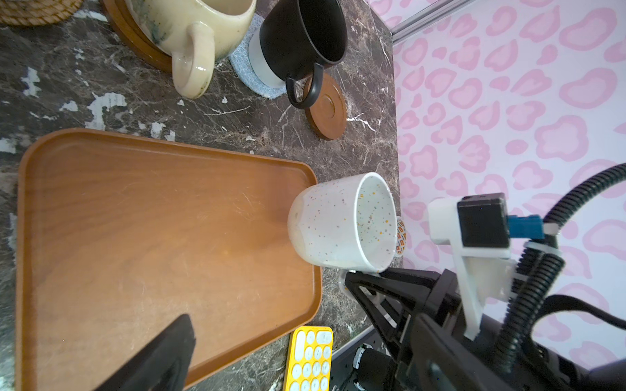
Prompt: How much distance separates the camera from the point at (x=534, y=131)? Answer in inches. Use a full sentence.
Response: From the lens, the point at (x=534, y=131) is about 21.1 in away.

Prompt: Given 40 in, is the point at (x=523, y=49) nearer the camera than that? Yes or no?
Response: yes

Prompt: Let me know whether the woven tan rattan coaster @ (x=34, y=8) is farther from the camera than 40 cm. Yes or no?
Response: no

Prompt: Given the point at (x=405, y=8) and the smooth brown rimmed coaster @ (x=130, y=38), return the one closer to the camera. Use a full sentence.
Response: Comparing the point at (x=405, y=8) and the smooth brown rimmed coaster @ (x=130, y=38), the smaller distance from the camera belongs to the smooth brown rimmed coaster @ (x=130, y=38).

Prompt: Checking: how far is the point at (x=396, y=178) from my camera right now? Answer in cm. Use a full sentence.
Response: From where the picture was taken, the point at (x=396, y=178) is about 63.6 cm away.

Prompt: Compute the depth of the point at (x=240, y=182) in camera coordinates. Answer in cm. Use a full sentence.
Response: The depth of the point at (x=240, y=182) is 28.0 cm.

